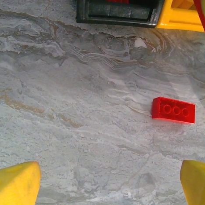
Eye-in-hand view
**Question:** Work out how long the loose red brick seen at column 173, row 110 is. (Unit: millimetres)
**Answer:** approx. 68 mm

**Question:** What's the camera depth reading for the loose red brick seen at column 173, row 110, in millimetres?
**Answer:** approx. 259 mm

